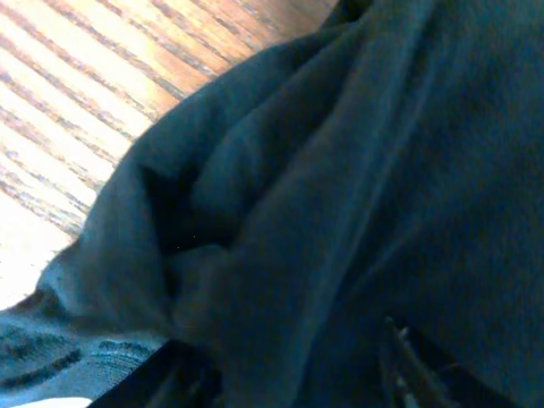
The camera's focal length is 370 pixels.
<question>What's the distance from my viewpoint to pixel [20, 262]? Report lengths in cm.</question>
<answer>It's about 11.1 centimetres away.</answer>
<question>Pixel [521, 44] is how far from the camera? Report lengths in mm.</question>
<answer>Estimated at 92 millimetres.</answer>
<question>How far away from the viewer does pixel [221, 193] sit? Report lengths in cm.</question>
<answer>It's 9.5 centimetres away.</answer>
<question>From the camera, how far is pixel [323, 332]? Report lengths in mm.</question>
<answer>96 millimetres, roughly.</answer>
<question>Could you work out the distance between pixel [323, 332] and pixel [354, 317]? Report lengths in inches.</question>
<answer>approx 0.4 inches</answer>
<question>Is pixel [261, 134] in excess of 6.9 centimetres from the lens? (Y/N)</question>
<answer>Y.</answer>
